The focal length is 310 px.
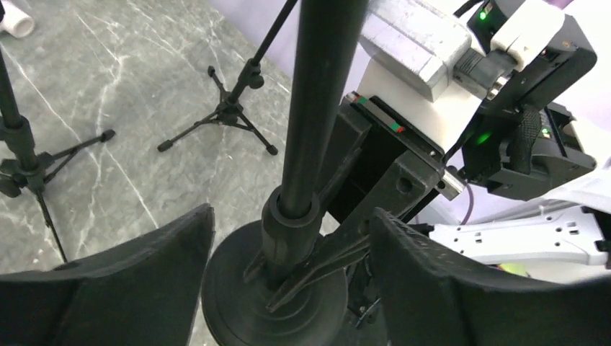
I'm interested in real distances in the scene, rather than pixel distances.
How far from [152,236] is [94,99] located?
1.453ft

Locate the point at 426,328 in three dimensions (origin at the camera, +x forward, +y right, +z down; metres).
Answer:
(0.079, 0.031, 0.039)

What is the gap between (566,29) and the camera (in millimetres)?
168

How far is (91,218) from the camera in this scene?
0.38 meters

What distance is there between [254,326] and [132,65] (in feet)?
1.54

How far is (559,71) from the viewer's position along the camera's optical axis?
0.583ft

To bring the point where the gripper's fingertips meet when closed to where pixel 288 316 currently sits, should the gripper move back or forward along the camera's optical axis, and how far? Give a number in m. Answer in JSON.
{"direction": "forward", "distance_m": 0.052}

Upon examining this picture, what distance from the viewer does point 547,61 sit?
168 mm

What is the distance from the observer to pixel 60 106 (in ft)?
1.36

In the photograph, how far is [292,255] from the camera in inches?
5.96

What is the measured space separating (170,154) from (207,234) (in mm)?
373

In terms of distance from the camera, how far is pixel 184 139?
1.612ft

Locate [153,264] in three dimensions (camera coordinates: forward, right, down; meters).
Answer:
(0.088, -0.043, 0.025)

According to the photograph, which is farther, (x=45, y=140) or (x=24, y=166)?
(x=45, y=140)

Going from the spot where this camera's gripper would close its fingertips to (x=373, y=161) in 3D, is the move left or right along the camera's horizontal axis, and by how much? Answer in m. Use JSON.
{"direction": "right", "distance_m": 0.043}

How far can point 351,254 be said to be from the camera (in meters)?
0.18

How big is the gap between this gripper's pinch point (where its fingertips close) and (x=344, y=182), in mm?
43

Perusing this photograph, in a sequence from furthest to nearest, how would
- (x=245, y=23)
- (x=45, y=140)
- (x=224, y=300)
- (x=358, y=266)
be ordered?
(x=245, y=23) > (x=358, y=266) > (x=45, y=140) > (x=224, y=300)

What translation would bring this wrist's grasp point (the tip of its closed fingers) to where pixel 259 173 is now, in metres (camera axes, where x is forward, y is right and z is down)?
(0.392, -0.073, -0.020)

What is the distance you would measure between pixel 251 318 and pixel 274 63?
58.8 centimetres

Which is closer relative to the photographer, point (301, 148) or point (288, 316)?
point (301, 148)

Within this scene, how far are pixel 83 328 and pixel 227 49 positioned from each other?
634 millimetres

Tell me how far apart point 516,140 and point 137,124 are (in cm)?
47.0

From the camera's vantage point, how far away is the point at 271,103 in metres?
0.62

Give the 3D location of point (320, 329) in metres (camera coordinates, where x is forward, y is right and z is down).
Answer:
(0.207, 0.011, 0.103)

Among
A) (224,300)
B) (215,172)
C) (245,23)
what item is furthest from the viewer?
(245,23)

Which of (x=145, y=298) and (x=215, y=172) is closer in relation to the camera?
(x=145, y=298)
